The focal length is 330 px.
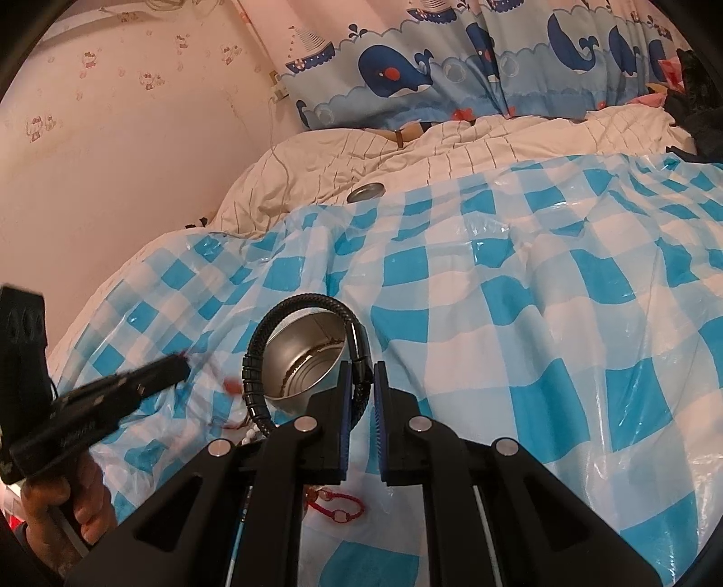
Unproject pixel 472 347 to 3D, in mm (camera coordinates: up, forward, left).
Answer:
(-32, 188, -79)

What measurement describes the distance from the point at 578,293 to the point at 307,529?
0.828 ft

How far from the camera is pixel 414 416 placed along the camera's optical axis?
0.240ft

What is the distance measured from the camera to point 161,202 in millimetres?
753

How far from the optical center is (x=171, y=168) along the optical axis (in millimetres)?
770

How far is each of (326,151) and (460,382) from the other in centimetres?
95.3

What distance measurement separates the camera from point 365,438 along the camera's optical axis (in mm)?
187

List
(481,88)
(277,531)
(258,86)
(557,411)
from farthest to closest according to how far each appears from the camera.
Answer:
(258,86) → (481,88) → (557,411) → (277,531)

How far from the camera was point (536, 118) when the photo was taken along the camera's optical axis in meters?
0.579

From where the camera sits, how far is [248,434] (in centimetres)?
22.2

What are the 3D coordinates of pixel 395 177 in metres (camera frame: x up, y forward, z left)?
(0.319, 0.652, -0.081)

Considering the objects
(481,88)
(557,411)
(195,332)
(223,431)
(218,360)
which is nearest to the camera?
(557,411)

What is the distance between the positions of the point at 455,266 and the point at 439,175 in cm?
37.7

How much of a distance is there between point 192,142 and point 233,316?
966mm

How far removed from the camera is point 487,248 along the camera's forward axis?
11.68 inches

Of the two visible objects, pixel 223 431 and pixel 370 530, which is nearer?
pixel 370 530

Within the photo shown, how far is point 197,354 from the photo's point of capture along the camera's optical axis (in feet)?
1.064

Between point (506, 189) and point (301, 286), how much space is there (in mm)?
335

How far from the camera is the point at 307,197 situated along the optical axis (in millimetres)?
787

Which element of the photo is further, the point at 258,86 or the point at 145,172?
the point at 258,86

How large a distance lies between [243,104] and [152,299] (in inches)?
41.21

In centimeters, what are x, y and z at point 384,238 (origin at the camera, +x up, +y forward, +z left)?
(10.1, 42.4, -3.3)

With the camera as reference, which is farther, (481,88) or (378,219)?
(481,88)
